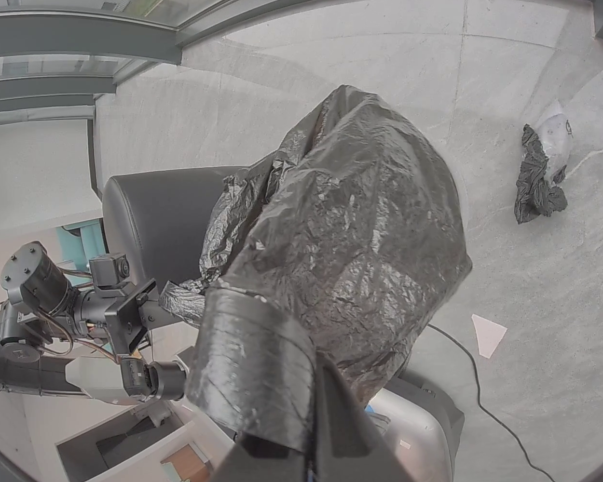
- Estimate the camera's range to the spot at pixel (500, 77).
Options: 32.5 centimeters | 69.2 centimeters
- 32.5 centimeters
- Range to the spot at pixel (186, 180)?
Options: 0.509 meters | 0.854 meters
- 0.509 meters
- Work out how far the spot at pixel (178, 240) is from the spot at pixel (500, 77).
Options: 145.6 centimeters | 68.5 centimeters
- 68.5 centimeters
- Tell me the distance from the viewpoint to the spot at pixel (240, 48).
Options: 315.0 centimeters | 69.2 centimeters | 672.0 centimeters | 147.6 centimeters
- 69.2 centimeters
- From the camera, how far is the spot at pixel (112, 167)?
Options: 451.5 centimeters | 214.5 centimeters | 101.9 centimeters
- 214.5 centimeters
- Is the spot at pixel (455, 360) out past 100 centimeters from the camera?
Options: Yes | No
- No
